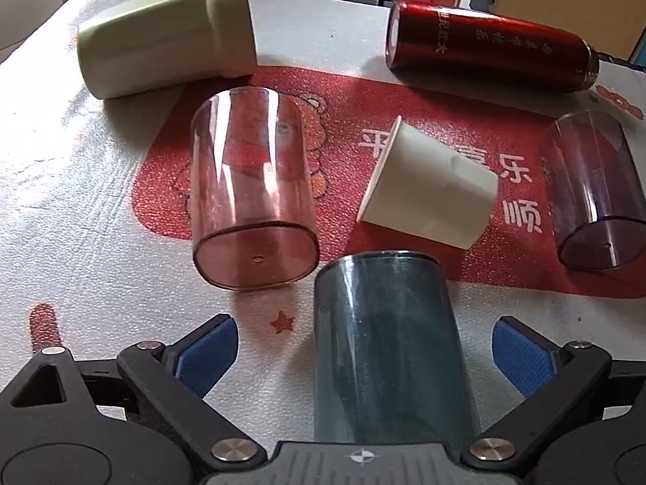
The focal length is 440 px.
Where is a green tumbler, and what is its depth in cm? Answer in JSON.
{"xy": [165, 42], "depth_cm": 27.1}
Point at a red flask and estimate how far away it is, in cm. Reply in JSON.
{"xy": [487, 45], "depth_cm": 33.4}
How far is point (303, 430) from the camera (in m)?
0.192
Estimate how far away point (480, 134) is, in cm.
33.4
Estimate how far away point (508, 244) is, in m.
0.273
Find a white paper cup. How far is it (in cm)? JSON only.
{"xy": [428, 195], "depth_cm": 22.7}
